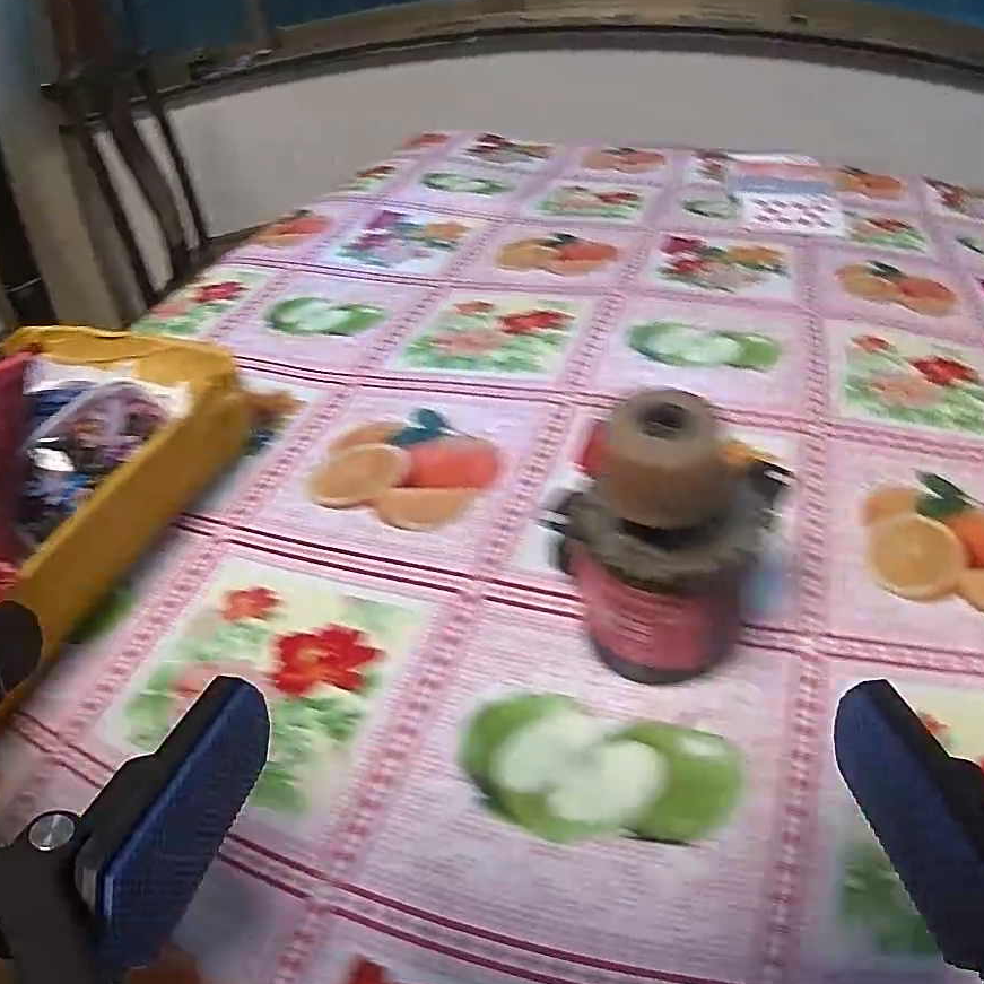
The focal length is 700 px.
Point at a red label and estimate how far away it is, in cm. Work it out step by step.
Position in the image: (651, 629)
Opposite edges: (583, 599), (732, 635)
Span in the image = sqrt((732 - 583)^2 + (635 - 599)^2) = 153 px
True span: about 4.6 cm
Distance from the camera = focal length * true span / span in the image = 700 * 4.6 / 153 = 21.0 cm
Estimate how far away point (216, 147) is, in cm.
150.0
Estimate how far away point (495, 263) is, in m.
0.468
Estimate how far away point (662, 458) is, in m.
0.158
